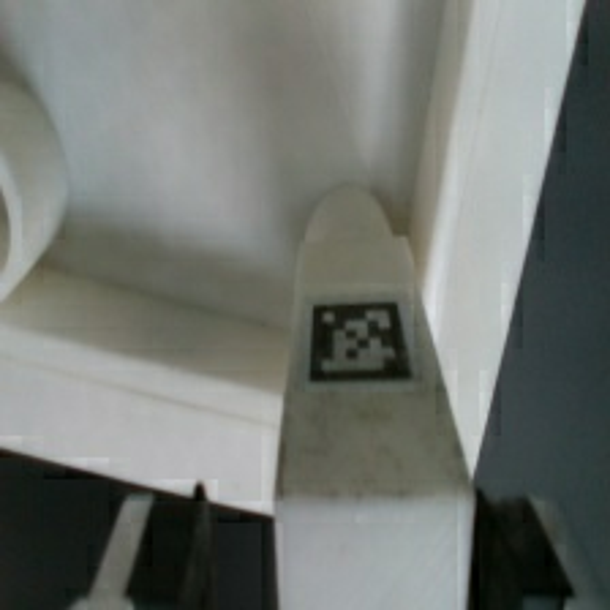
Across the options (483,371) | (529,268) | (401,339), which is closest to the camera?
(401,339)

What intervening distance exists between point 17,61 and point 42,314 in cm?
4.8

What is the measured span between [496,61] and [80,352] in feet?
0.433

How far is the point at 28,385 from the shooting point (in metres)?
0.140

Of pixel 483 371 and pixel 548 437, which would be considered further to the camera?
pixel 548 437

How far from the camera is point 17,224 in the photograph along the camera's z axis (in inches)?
5.00

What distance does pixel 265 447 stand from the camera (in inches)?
5.66

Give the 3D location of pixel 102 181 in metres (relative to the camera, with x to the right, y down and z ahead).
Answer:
(-0.072, -0.023, 0.150)

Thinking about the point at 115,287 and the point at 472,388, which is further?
the point at 115,287

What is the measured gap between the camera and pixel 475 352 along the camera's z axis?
133 mm

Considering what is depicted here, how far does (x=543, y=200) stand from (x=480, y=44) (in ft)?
0.180

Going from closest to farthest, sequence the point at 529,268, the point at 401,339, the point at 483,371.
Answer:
the point at 401,339, the point at 483,371, the point at 529,268

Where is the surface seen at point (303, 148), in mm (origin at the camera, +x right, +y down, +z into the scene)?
(-2, -29, 146)

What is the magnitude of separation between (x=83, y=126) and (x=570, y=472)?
0.199 metres

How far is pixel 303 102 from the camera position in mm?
142

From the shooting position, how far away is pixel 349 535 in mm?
69

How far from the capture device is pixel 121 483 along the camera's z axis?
183mm

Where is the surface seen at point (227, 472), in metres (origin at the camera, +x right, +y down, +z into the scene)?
(-0.028, 0.033, 0.147)

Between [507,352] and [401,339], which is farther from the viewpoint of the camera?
[507,352]

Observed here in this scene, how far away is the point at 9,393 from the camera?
0.462 feet

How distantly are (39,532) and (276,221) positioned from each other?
0.443 feet

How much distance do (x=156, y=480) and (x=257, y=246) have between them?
0.187 feet

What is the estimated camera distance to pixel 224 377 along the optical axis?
0.140 m
